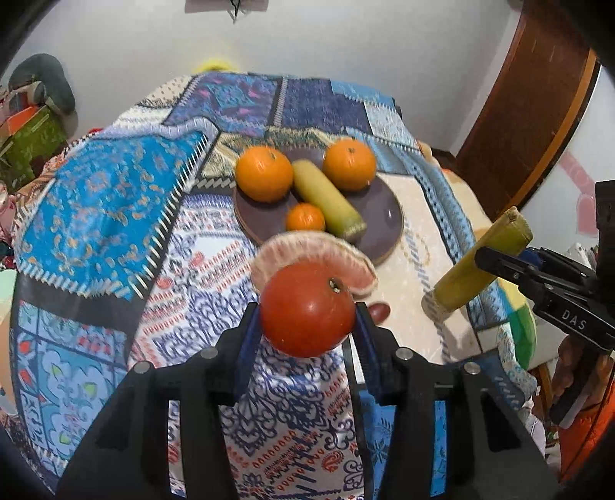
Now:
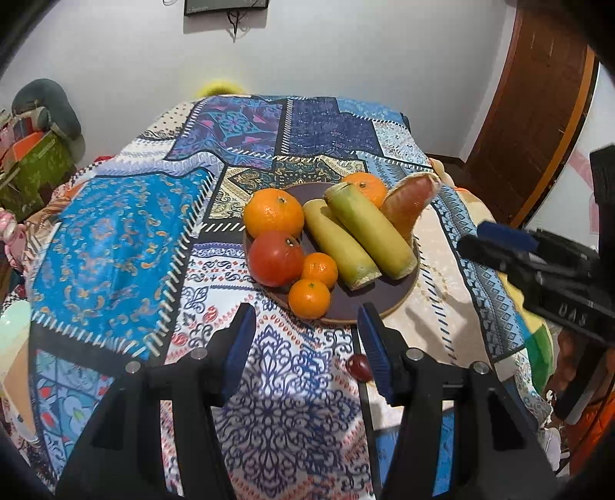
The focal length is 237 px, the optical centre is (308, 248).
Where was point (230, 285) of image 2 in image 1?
[217, 232]
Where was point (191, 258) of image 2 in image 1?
[182, 209]
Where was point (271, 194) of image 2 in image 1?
[262, 151]
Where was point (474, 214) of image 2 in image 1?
[458, 194]
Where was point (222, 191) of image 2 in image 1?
[215, 153]
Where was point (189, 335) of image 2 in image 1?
[174, 279]
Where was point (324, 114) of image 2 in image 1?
[318, 93]
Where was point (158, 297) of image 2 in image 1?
[147, 244]
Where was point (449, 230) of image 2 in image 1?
[433, 203]
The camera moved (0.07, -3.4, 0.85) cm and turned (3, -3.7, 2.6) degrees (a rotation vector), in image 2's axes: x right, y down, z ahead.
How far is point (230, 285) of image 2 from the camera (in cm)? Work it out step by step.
Same point in image 1: (217, 232)
Lens distortion: small
Corrected for the turn = (217, 232) rotated by (-3, 3.7, -2.6) degrees = (234, 248)
Shift in y = 248 - 285 = -37 px
Pixels from centre = 248 - 248 = 0 px
Depth = (focal length * move down - pixels from centre * move ahead) / shift = (237 * (-3.4) - 0 * 0.85) / (-37) = (-805.8 - 0) / (-37) = -805.8 / (-37) = 21.8 cm
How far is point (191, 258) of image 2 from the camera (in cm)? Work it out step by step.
Same point in image 1: (182, 209)
Lens distortion: too large to triangulate
Depth: about 22.6 cm
